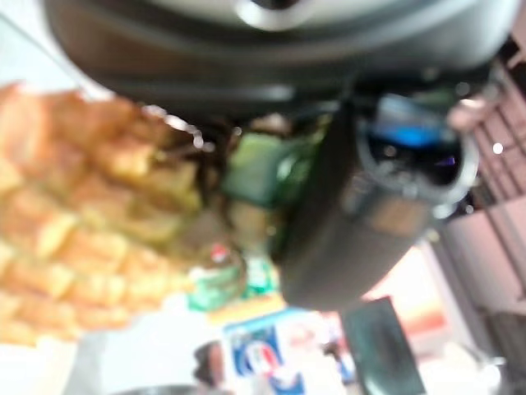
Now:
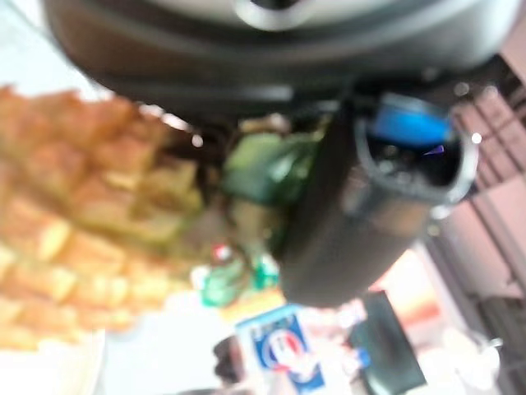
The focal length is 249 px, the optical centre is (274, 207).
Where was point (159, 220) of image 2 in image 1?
moved
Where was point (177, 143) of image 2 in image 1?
moved
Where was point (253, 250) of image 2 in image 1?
moved
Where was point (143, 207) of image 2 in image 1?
moved
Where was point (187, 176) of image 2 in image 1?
moved
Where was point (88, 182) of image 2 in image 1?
moved
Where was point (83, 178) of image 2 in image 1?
moved
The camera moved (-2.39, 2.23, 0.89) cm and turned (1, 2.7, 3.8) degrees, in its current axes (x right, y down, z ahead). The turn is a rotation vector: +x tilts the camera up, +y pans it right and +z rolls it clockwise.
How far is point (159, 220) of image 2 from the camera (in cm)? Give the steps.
Match in image 1: it moved, so can't triangulate
Depth ≈ 8.4 cm
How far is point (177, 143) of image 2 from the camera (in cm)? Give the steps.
Match in image 1: it moved, so can't triangulate
Depth ≈ 8.8 cm
